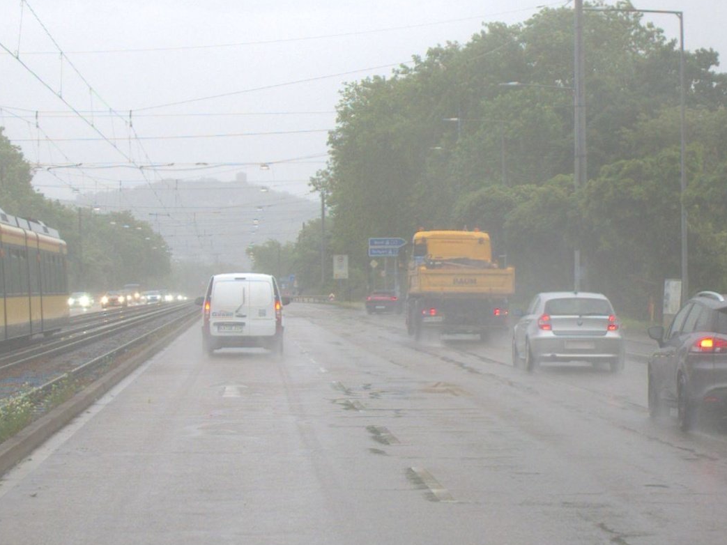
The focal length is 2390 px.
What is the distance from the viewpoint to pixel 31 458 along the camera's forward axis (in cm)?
1949

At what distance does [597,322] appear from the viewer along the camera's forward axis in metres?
41.6

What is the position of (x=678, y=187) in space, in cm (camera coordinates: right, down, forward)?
(866, -233, 6602)

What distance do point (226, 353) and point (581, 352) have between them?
10728 millimetres

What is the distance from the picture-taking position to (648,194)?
6626cm

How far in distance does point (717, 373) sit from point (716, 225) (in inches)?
1718

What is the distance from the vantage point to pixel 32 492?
678 inches

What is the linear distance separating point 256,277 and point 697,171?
64.6 feet

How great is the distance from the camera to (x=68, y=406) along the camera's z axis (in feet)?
87.2

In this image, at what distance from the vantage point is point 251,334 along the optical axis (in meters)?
50.0

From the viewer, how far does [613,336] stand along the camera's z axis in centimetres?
4149

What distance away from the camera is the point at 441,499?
1671cm

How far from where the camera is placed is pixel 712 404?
24.6 m

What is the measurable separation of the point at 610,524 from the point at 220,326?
3515 centimetres

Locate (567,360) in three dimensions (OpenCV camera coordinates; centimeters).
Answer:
(351, 151, 4132)

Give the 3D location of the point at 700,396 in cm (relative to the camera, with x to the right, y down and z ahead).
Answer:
(337, 123, 2402)

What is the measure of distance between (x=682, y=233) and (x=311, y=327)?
19.8 metres
